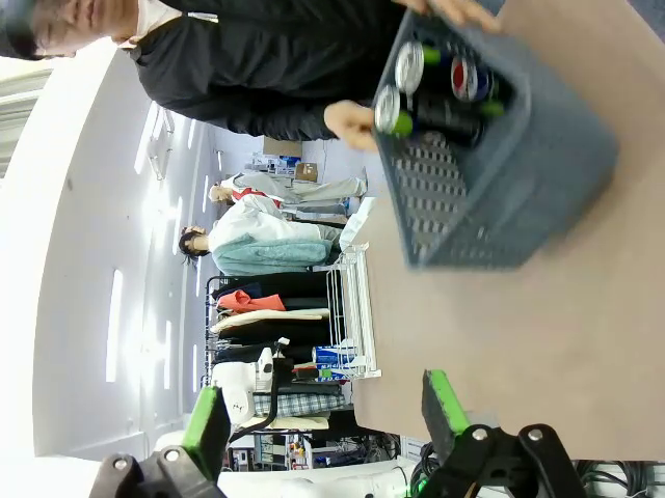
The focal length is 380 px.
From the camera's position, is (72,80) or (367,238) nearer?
(367,238)

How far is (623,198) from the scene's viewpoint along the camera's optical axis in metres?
0.295

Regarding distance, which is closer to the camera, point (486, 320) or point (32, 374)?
point (486, 320)

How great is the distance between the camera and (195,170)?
5.120 meters

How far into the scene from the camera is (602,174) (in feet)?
1.008

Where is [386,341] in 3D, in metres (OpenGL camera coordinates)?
(0.145, -0.235, -1.009)

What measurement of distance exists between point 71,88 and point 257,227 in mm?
2054

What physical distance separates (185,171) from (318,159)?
1849 mm

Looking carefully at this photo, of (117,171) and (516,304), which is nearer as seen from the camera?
(516,304)

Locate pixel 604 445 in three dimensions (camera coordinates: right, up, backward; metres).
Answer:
(0.286, -0.200, -0.286)

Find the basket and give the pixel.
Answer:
(488,198)

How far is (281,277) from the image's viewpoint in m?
2.058

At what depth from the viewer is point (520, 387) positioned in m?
0.449

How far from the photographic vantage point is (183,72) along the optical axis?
64.0 cm

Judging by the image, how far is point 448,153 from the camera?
0.561m

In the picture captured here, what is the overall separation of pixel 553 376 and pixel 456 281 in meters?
0.280

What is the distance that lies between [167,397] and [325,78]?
175.57 inches

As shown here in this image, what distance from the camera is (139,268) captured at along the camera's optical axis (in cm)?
363.8
